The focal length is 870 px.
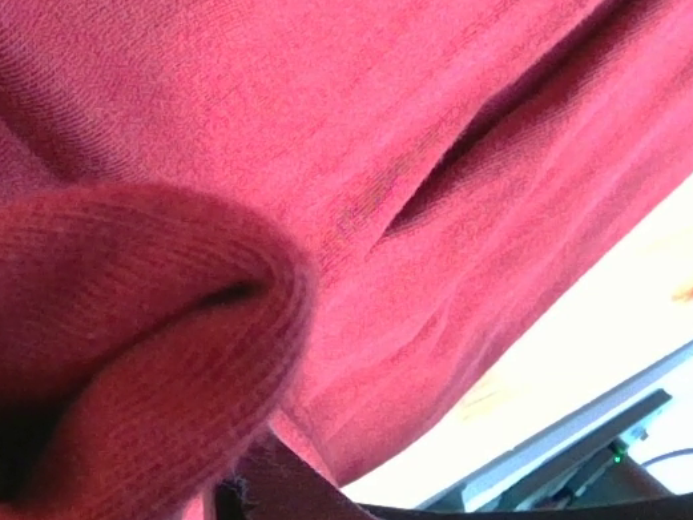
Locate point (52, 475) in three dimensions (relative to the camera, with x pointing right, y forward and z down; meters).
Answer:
(-0.025, 0.071, 0.019)

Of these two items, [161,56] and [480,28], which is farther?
[480,28]

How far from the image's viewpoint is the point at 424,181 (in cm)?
18.7

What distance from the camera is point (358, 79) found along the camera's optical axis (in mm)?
141

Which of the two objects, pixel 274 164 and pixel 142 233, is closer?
pixel 142 233

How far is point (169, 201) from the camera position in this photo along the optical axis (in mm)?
74

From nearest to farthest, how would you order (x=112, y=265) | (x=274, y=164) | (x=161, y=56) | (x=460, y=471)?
(x=112, y=265), (x=161, y=56), (x=274, y=164), (x=460, y=471)

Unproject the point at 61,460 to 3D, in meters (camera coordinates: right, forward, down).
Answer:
(-0.025, 0.072, 0.018)

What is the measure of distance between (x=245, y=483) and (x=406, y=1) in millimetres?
81

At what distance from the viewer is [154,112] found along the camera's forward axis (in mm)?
114

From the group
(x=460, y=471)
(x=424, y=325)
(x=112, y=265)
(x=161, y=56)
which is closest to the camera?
(x=112, y=265)

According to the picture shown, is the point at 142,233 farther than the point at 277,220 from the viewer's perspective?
No

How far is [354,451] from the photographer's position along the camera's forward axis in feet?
0.857

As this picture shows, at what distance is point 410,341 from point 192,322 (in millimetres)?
161

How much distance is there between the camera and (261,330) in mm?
75

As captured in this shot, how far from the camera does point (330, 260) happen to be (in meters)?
0.173

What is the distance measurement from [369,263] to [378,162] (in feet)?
0.095

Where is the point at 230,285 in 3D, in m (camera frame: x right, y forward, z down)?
(-0.011, 0.076, 0.002)

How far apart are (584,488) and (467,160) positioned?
40.8cm

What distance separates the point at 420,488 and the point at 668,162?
0.164 meters

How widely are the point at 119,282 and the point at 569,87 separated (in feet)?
0.471

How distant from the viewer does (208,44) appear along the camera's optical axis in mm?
114

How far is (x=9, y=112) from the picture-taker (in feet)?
0.315
